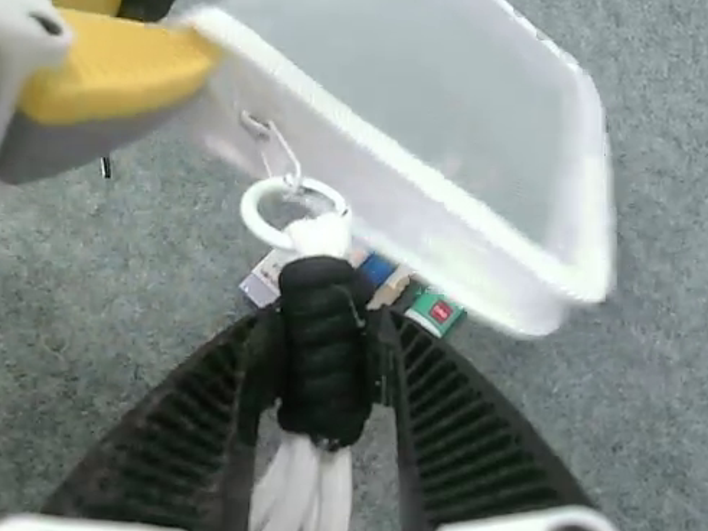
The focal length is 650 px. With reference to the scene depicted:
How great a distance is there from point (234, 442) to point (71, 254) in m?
0.21

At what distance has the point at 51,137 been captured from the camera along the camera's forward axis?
0.10 metres

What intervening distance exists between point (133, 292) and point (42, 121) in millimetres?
195

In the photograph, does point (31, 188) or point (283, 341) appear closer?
point (283, 341)

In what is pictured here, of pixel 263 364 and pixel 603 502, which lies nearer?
pixel 263 364

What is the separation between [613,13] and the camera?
1.081ft

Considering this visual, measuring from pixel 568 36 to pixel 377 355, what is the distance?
0.26m

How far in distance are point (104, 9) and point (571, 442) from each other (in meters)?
0.26

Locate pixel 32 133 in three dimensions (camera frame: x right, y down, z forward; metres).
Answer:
(-0.049, -0.020, 0.101)

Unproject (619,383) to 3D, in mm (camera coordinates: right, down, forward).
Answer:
(127, 56, 313)

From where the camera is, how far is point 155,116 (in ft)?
0.41

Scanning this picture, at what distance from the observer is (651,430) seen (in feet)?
1.03

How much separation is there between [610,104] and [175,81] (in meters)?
0.26

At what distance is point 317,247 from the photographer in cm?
14.2

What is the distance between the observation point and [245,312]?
292mm

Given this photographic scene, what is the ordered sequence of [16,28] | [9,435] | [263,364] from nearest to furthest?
[16,28], [263,364], [9,435]

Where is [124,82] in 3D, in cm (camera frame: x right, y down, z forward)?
(-3.9, -3.1, 11.2)

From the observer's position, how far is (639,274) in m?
0.32

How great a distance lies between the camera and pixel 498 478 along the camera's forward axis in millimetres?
88

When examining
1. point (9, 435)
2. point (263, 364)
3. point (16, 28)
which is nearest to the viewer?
point (16, 28)

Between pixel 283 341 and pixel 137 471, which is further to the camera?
pixel 283 341

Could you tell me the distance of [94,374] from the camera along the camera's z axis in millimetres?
282

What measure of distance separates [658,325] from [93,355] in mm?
262
